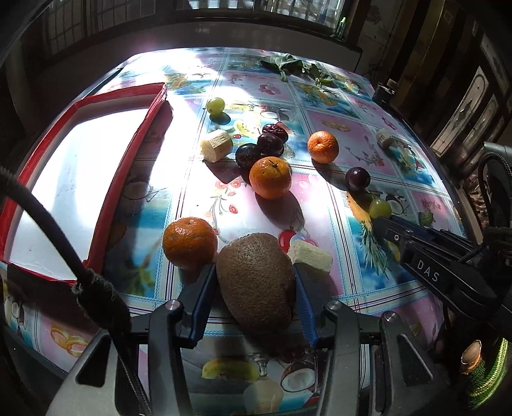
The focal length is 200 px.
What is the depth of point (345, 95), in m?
0.37
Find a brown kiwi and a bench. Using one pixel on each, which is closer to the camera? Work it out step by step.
Brown kiwi: at (256, 282), depth ≈ 10.0 cm
Bench: at (368, 150), depth ≈ 25.1 cm
Depths: 10.0 < 25.1
Closer: brown kiwi
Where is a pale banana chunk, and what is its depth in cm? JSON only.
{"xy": [310, 256], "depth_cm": 12.4}
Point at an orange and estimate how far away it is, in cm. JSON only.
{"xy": [189, 242], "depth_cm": 11.3}
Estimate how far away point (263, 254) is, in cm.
10.8
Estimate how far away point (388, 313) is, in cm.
6.5
